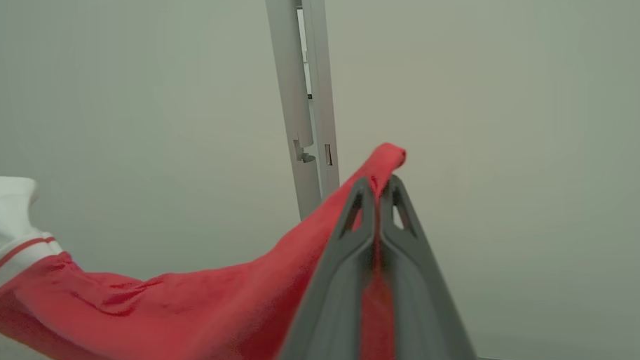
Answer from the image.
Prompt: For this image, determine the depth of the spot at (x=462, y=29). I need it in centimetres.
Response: Maybe 39 centimetres.

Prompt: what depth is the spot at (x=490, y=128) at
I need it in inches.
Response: About 17 inches from the camera.

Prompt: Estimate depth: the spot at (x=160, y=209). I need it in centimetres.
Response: Roughly 67 centimetres from the viewpoint.

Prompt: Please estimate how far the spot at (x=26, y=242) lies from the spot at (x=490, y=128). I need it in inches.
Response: They're about 18 inches apart.

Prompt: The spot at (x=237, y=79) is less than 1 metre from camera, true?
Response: Yes.

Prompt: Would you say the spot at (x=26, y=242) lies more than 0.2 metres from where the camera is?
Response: Yes.

